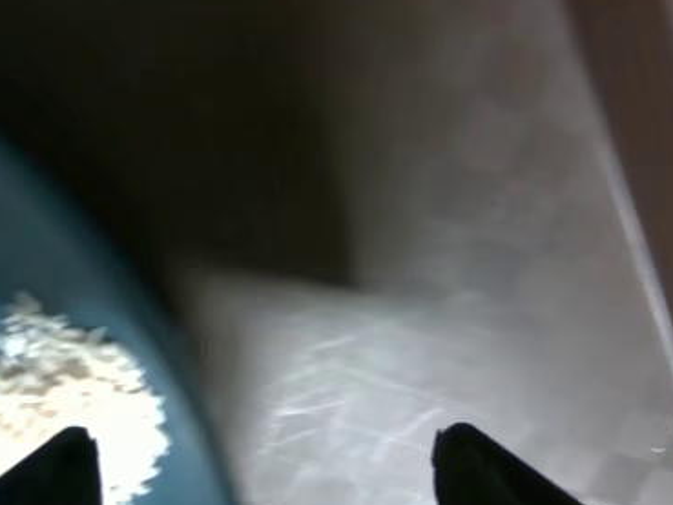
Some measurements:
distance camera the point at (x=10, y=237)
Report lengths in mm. It's roughly 111 mm from the lens.
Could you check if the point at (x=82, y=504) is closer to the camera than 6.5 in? yes
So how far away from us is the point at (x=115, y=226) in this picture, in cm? The point at (x=115, y=226) sits about 11.6 cm away.
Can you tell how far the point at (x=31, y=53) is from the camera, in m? I'd estimate 0.106 m.
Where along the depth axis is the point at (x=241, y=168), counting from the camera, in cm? 11.7 cm or so.
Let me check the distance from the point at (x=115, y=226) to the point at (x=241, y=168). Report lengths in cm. The distance is about 2.8 cm.
